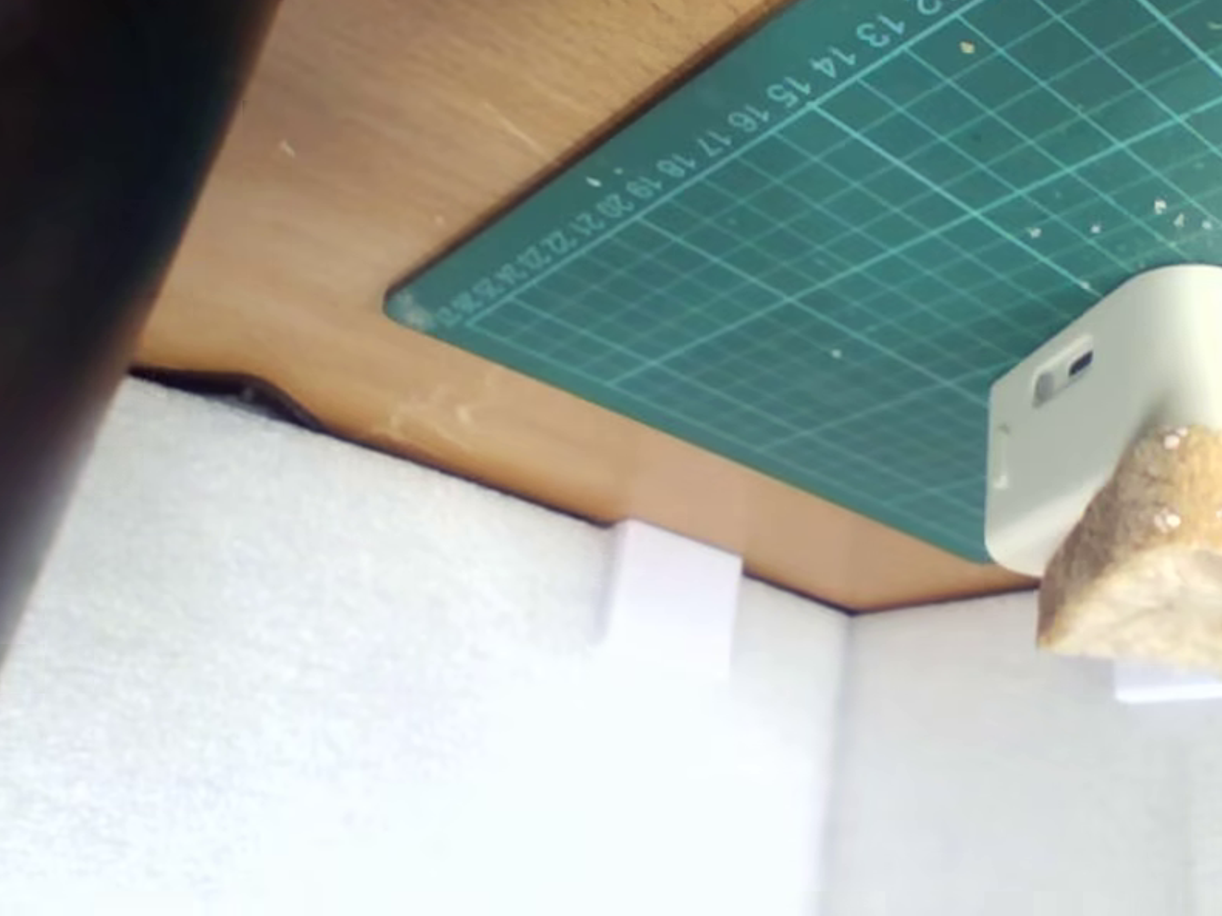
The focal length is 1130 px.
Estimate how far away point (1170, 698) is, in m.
0.52
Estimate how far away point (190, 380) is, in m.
0.47
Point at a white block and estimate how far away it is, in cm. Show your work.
Position in the image: (672, 578)
Edges: (661, 673), (679, 536)
Apparent span = √((679 − 661)² + (673 − 536)²) = 138 px
Real span ≈ 7.0 cm
Depth = focal length × real span / apparent span = 1130 × 7.0 / 138 = 57.3 cm
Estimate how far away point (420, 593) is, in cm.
51.6
